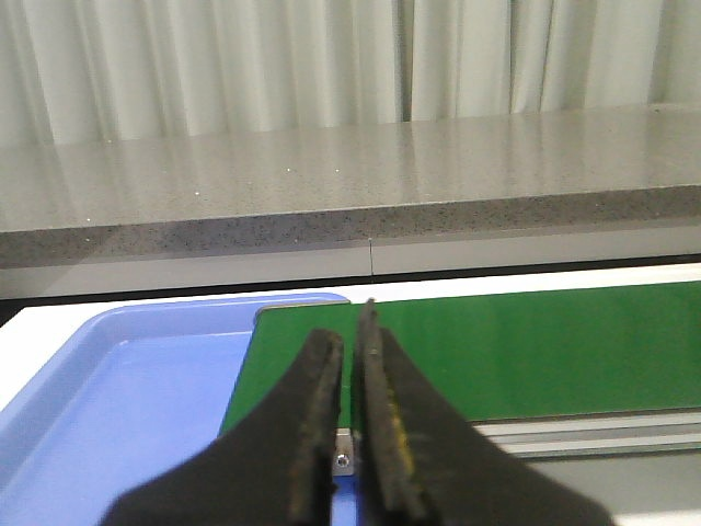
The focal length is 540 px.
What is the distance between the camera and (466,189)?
0.642 m

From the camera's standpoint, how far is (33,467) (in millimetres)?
383

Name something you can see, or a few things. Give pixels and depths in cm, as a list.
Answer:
- green conveyor belt (526,351): 35.9 cm
- blue tray (122,384): 47.1 cm

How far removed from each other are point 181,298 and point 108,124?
657 millimetres

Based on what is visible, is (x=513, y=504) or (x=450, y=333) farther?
(x=450, y=333)

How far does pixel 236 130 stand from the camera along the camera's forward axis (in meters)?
1.146

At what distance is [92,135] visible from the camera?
44.90 inches

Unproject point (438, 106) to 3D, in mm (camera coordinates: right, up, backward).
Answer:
(184, 277, -1132)

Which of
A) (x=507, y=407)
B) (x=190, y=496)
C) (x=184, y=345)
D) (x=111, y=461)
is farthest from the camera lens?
(x=184, y=345)

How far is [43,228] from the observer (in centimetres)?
60.6

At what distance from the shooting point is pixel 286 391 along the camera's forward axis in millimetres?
89

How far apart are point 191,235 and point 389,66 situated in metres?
0.645

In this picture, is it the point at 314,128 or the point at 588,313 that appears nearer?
the point at 588,313

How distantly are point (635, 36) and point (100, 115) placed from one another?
111.3 cm

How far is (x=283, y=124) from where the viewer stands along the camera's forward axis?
1146 millimetres

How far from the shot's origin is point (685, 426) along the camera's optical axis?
29.6cm

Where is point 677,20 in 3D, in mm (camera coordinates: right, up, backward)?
(678, 454, -1124)
